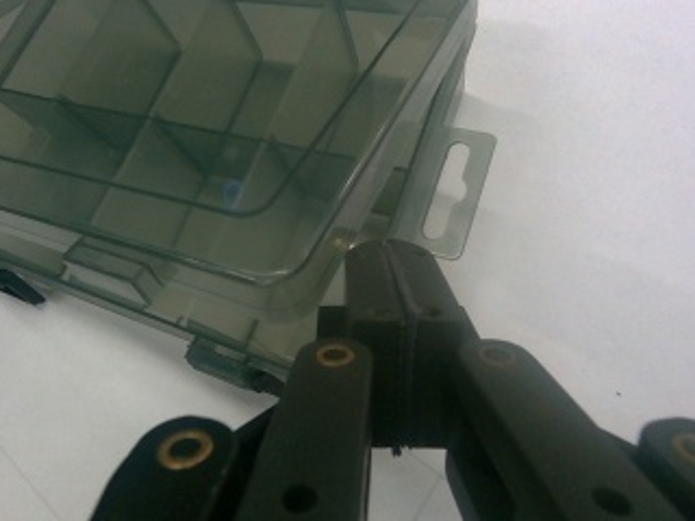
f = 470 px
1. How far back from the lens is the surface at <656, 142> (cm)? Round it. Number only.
17
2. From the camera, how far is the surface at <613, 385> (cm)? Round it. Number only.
14
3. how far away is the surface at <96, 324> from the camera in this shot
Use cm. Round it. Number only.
19
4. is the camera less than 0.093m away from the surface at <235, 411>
no
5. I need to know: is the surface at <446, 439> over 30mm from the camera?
yes
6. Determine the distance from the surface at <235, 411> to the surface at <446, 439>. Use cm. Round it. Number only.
11
